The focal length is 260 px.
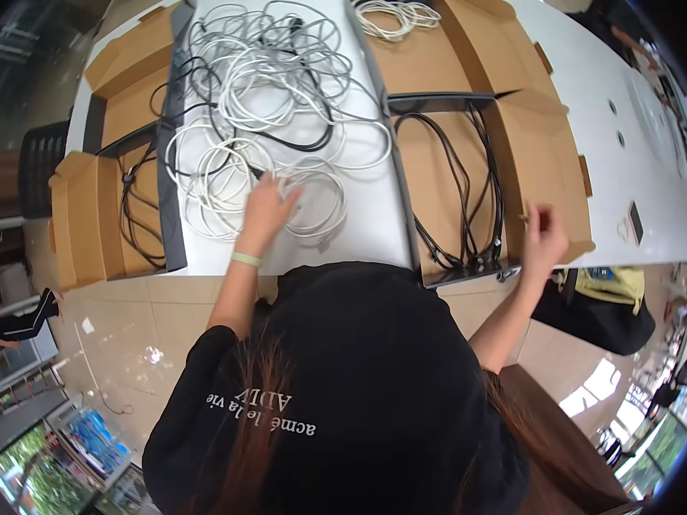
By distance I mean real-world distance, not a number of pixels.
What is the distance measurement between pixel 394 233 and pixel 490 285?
92.0 cm

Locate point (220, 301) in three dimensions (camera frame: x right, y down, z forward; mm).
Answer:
(-180, 65, 355)

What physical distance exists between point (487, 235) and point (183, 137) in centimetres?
71.2

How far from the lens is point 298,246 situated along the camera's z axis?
1.661ft

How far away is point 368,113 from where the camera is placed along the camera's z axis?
473 mm

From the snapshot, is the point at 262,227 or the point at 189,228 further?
the point at 189,228

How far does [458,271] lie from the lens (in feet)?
1.660

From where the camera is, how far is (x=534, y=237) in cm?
28.1

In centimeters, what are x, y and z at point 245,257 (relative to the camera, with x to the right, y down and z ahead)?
(-14.3, 0.0, 36.7)

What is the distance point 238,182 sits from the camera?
48.8cm

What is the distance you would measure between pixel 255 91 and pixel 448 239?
518 millimetres

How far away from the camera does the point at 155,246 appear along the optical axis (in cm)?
51.4

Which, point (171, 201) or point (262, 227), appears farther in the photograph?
point (171, 201)

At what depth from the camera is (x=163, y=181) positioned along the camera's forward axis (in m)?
0.472

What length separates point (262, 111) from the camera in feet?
1.569

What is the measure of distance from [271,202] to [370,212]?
0.630 ft

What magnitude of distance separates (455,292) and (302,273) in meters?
0.932

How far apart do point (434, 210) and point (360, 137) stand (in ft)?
0.671

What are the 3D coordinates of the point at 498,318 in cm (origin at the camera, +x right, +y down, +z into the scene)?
(22.6, 8.5, 32.6)

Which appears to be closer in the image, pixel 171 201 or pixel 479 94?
pixel 479 94

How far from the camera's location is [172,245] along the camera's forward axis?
1.666ft
